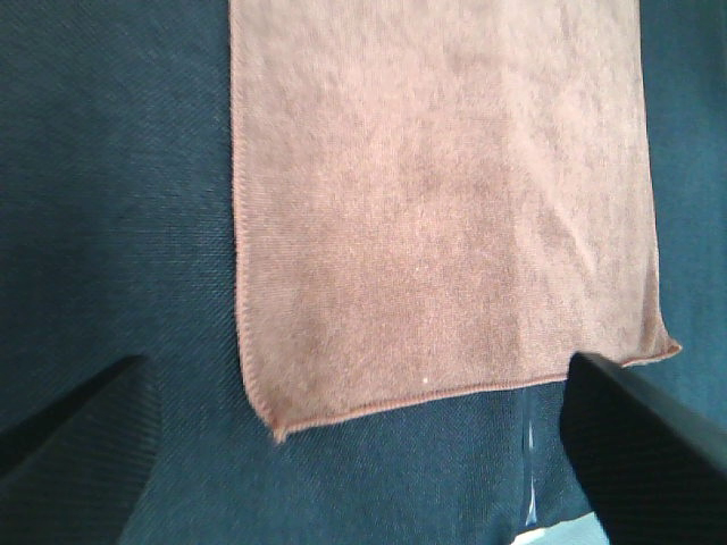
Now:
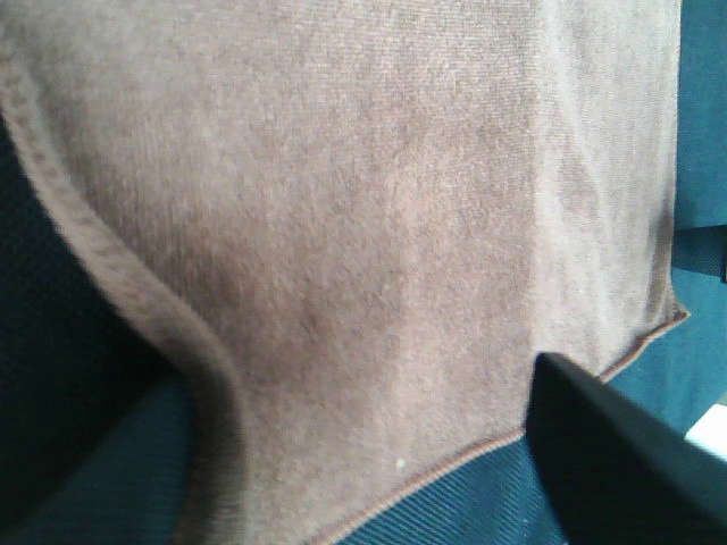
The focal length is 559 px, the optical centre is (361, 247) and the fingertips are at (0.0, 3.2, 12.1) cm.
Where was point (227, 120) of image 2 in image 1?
[330, 168]
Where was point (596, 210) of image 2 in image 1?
[574, 249]
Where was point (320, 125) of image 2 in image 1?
[378, 174]
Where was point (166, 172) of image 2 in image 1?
[300, 187]
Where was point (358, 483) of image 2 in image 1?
[396, 381]
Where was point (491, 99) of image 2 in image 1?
[481, 168]
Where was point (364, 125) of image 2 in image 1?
[402, 177]
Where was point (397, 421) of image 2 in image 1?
[422, 354]
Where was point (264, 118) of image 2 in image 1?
[348, 168]
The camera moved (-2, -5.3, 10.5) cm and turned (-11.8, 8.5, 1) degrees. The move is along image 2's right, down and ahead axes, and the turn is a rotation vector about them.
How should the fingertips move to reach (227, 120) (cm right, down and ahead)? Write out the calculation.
Match in image 1: (330, 168)
Lens distortion: small
With the camera's turn undone = (330, 168) rotated by (11.8, -8.5, -1) degrees = (239, 43)
Shift in y = 43 - 120 = -77 px
Pixels from centre = 43 - 247 = -204 px
Depth = (focal length * move down - pixels from centre * move ahead) / shift = (559 * (-5.3) - (-204) * 10.5) / (-77) = (-2962.7 - (-2142)) / (-77) = -820.7 / (-77) = 10.7 cm
Right of the camera = (x - centre x) * depth / focal length = (227 - 361) * 10.7 / 559 = -2.6 cm
Down from the camera = (y - centre y) * depth / focal length = (120 - 247) * 10.7 / 559 = -2.4 cm
Offset = (right, down, depth) - fingertips = (-2.6, -2.4, 10.7) - (0.0, 3.2, 12.1) = (-2.6, -5.6, -1.4) cm
Between the fingers? no
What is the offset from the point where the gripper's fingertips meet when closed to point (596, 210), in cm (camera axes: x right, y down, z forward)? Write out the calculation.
Match in image 1: (574, 249)
Lens distortion: small
With the camera's turn undone = (574, 249) rotated by (11.8, -8.5, -1) degrees = (486, 132)
Shift in x = 486 - 596 = -110 px
Pixels from centre = 486 - 361 = 125 px
Depth = (focal length * move right - pixels from centre * move ahead) / shift = (559 * (-2) - 125 * 10.5) / (-110) = (-1118 - 1312.5) / (-110) = -2430.5 / (-110) = 22.1 cm
Right of the camera = (x - centre x) * depth / focal length = (596 - 361) * 22.1 / 559 = 9.3 cm
Down from the camera = (y - centre y) * depth / focal length = (210 - 247) * 22.1 / 559 = -1.5 cm
Offset = (right, down, depth) - fingertips = (9.3, -1.5, 22.1) - (0.0, 3.2, 12.1) = (9.3, -4.7, 10.0) cm
Between the fingers? no
